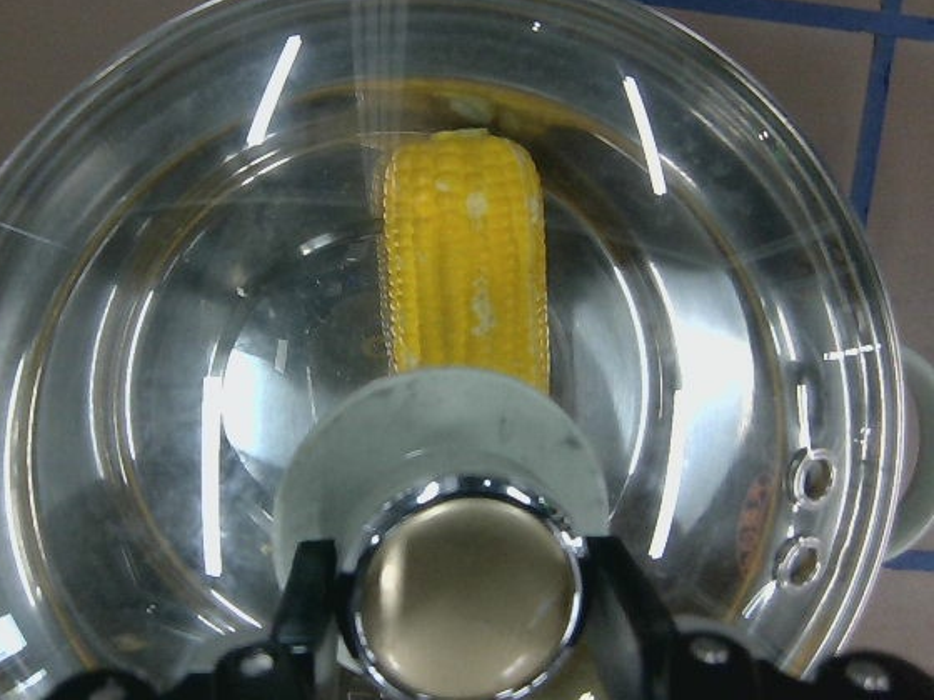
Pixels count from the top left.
Sideways distance, fingertips to the lid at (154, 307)? -> Left: 8.5 cm.
What move in the plane normal to the approach direction makes the tool tip face the corn head-on? -> Right: 0.6 cm, up: 4.9 cm.
Distance from the jaw tips to the corn along the approach axis? -> 8.0 cm.
What is the projected distance from the fingertips to the lid along the approach direction? -> 7.4 cm.
